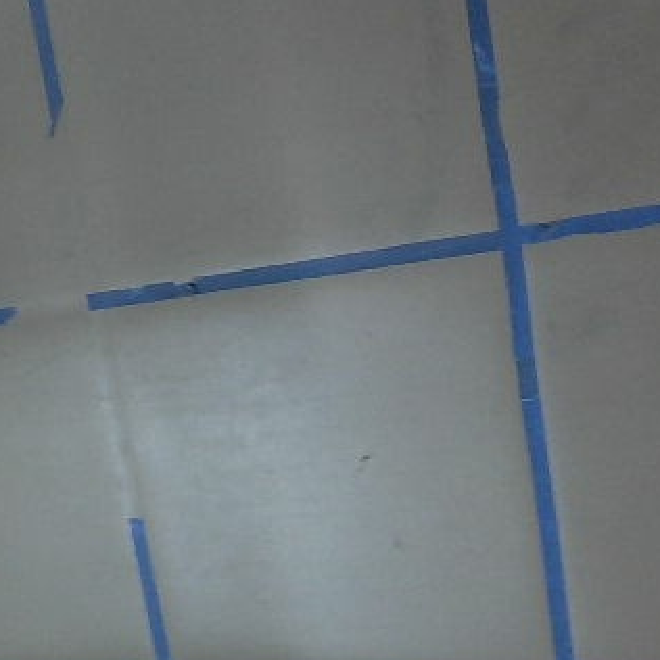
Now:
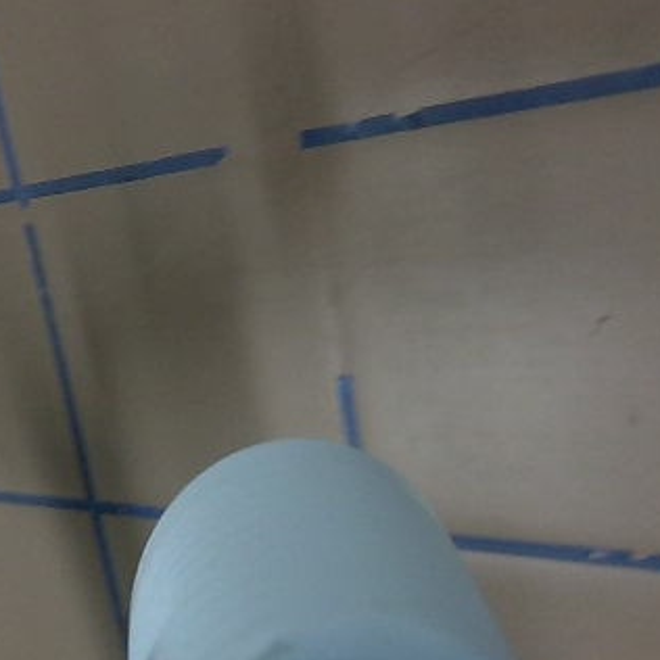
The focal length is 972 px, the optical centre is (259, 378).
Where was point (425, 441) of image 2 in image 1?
[214, 577]
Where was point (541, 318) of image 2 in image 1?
[313, 459]
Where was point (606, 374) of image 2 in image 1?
[371, 506]
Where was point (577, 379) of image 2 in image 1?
[347, 511]
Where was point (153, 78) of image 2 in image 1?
out of view
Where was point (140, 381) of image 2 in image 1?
out of view
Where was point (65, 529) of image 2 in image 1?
out of view
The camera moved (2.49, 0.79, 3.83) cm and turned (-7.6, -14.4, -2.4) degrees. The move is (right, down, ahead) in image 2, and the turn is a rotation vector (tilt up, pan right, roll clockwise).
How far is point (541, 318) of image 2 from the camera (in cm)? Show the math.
In image 1: (313, 459)
Lens distortion: small
Without the rotation = (313, 459) rotated by (7.6, 14.4, 2.4) degrees = (566, 338)
Disparity in x = 566 - 541 = 25 px
Pixels from centre = 566 - 259 = 307 px
Depth = (focal length * move right - pixels from centre * move ahead) / disparity = (972 * 2.49 - 307 * 3.83) / 25 = (2420.28 - 1175.81) / 25 = 1244.47 / 25 = 49.8 cm
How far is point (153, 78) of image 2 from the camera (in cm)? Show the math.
In image 1: out of view, so can't triangulate
Depth by eye ~ 58.6 cm
